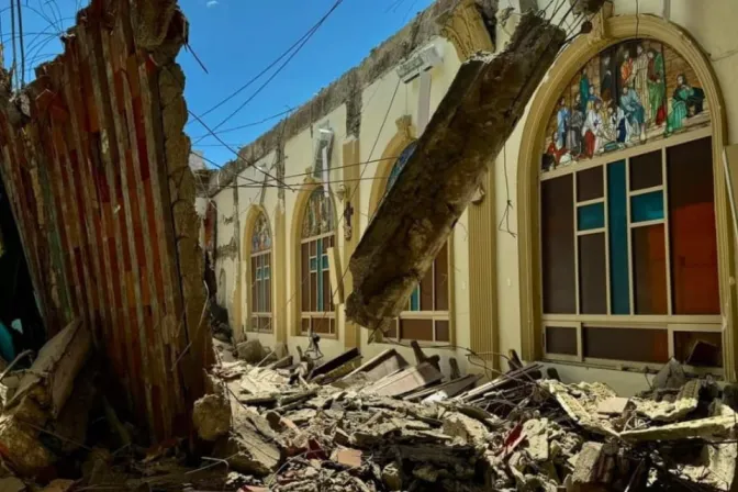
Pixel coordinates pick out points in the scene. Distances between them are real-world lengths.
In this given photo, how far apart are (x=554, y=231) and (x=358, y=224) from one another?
4548 mm

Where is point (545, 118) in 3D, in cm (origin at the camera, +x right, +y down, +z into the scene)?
(198, -144, 714)

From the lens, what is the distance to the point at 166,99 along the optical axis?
424cm

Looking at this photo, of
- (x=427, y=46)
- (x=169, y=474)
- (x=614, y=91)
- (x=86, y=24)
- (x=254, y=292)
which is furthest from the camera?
(x=254, y=292)

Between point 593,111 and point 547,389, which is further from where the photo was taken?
point 593,111

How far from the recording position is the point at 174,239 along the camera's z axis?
429cm

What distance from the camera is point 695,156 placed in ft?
18.2

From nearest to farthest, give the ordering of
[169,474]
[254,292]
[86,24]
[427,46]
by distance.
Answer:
[169,474] < [86,24] < [427,46] < [254,292]

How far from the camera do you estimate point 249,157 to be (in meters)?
16.6

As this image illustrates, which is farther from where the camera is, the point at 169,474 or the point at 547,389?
the point at 547,389

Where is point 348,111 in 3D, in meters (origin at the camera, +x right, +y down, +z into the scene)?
(-0.37, -2.45, 11.61)

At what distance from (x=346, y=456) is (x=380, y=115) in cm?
708

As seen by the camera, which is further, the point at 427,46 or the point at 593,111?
the point at 427,46

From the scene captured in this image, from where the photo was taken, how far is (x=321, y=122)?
1272 centimetres

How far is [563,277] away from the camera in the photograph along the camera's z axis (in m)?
7.00

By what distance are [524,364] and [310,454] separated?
3.60 m

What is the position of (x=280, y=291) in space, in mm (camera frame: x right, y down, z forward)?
(-2052, 1058, 14773)

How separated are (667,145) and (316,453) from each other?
411 centimetres

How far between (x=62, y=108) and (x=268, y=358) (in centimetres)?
973

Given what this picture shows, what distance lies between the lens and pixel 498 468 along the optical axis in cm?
423

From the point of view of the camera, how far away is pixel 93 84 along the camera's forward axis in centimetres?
478

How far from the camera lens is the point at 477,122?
4.10 m

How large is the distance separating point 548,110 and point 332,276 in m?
5.90
